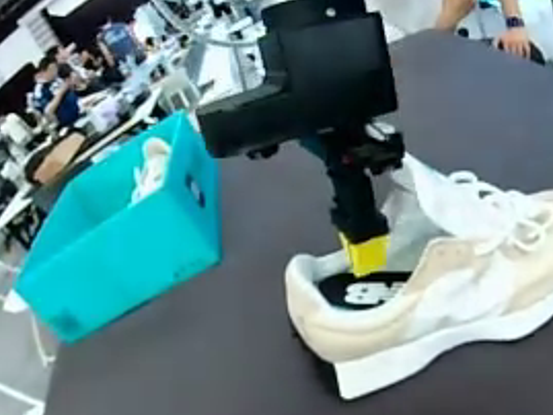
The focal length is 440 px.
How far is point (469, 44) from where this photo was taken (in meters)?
0.884

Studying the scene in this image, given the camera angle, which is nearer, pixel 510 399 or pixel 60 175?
pixel 510 399

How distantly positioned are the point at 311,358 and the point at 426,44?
87.0cm

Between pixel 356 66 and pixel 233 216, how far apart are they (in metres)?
0.478

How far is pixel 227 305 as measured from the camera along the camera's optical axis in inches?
20.44

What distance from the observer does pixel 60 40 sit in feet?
18.044

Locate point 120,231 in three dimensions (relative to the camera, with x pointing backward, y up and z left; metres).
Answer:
(-0.551, -0.025, 0.207)

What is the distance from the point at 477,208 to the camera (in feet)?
0.974

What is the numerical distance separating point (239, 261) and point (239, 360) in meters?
0.170

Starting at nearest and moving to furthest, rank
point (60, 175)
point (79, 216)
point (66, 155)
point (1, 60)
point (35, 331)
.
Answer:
point (79, 216) → point (60, 175) → point (66, 155) → point (35, 331) → point (1, 60)

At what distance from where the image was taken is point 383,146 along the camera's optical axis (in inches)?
9.42

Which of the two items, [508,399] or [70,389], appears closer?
[508,399]

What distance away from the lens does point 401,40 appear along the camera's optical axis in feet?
3.562

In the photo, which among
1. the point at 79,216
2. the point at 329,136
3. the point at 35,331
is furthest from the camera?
the point at 35,331

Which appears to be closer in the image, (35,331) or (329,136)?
(329,136)

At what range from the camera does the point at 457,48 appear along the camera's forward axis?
34.72 inches

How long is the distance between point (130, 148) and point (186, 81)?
1.956 meters

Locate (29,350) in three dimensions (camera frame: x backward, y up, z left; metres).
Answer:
(-2.502, -0.865, 1.708)

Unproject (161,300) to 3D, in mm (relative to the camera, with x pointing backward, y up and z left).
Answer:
(-595, -127, 166)

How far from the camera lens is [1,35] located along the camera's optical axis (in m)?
5.393

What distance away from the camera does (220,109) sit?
23.4 centimetres

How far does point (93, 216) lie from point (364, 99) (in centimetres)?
81.0

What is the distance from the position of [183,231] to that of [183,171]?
0.114 metres
